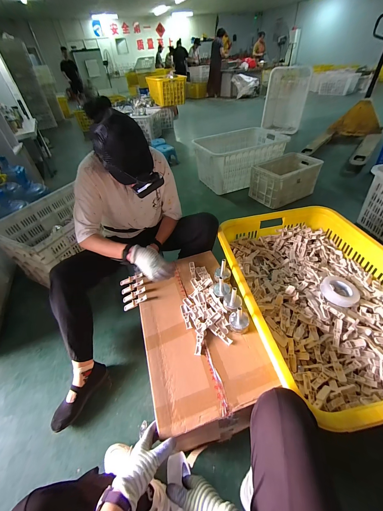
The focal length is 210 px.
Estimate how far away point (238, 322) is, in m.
0.645
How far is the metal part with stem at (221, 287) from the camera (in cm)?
75.9
